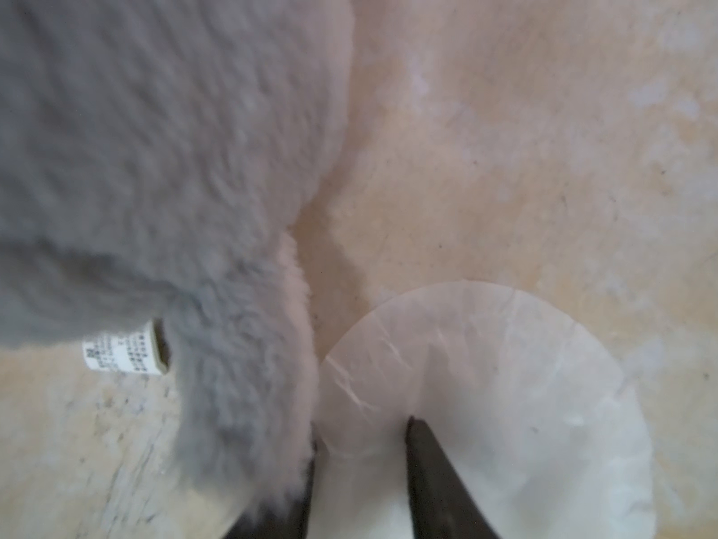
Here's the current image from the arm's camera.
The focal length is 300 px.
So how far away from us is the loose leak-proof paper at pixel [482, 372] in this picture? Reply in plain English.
Approximately 8.6 cm.
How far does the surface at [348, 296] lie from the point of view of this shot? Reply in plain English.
The surface at [348, 296] sits about 8.9 cm away.
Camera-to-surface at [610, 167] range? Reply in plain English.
It's about 8.7 cm away.
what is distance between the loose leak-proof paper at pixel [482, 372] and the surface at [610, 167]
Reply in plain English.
Looks like 6.7 cm.
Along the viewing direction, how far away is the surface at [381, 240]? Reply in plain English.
It's roughly 8.9 cm from the lens.
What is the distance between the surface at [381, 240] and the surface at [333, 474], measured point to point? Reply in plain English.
Roughly 6.4 cm.
